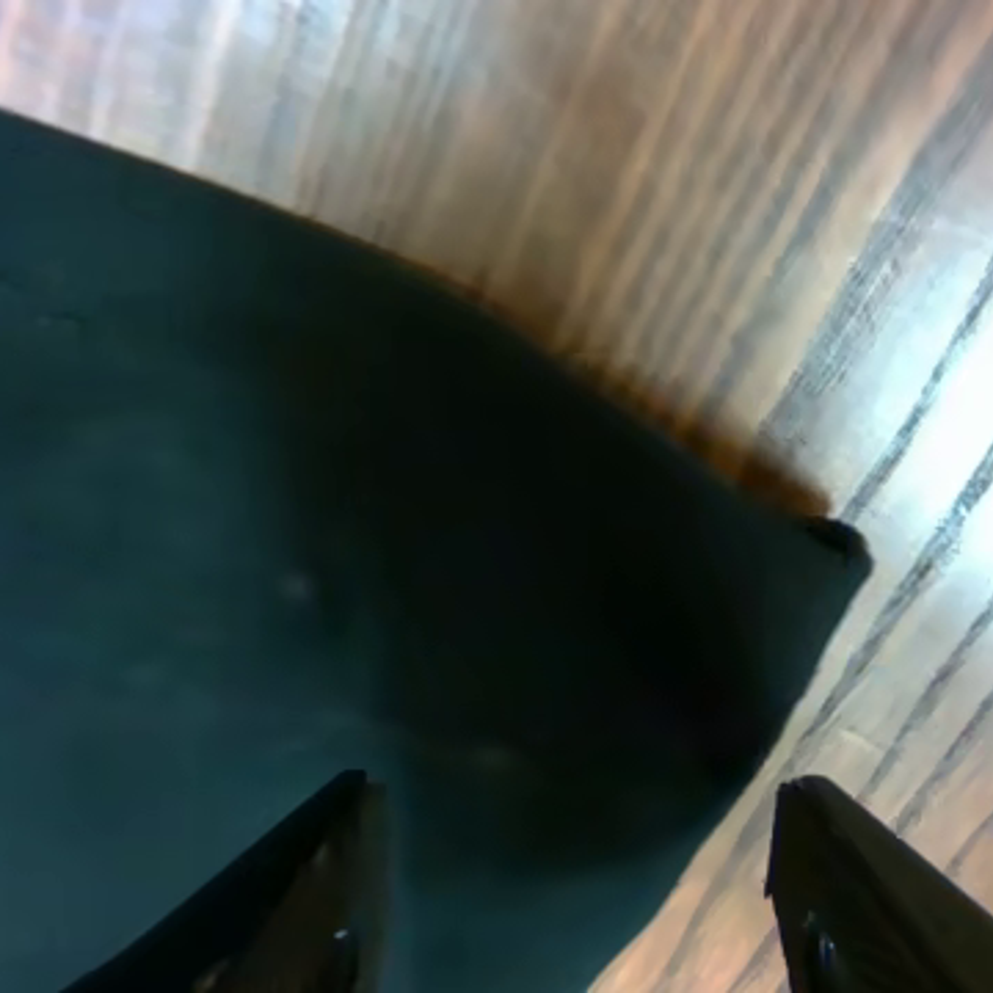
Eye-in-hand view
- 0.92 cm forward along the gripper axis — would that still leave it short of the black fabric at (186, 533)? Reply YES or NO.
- YES
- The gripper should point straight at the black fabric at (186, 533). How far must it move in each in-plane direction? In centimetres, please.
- 4.6 cm left, then 2.3 cm up
